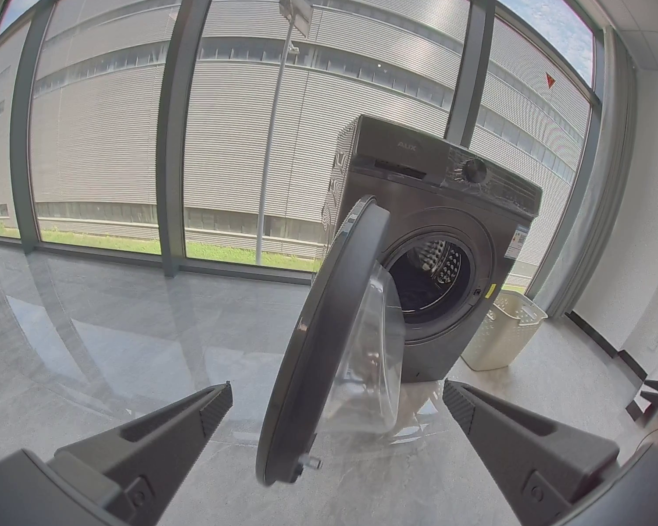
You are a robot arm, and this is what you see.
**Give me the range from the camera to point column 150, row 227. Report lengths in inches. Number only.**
46.0

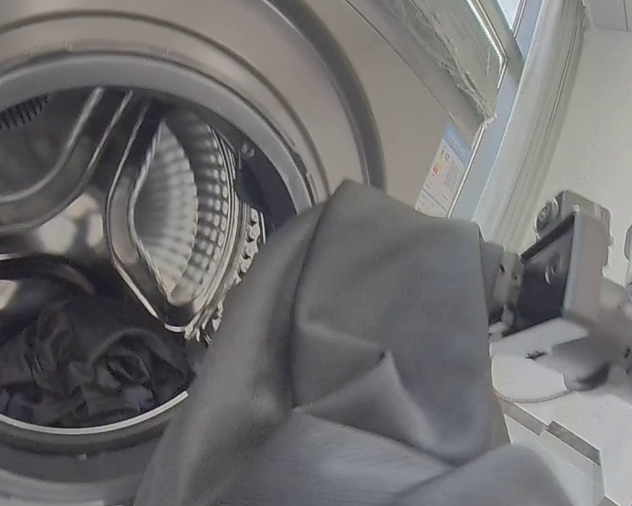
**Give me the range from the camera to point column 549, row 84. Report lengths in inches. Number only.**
73.0

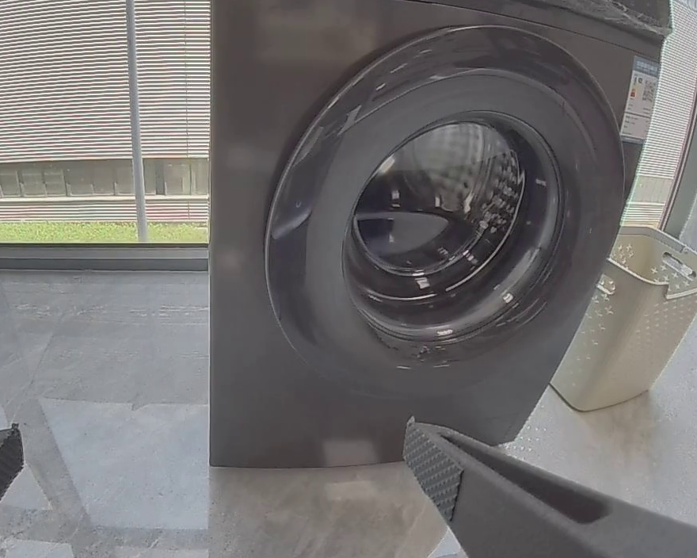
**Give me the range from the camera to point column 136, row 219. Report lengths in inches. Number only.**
44.7

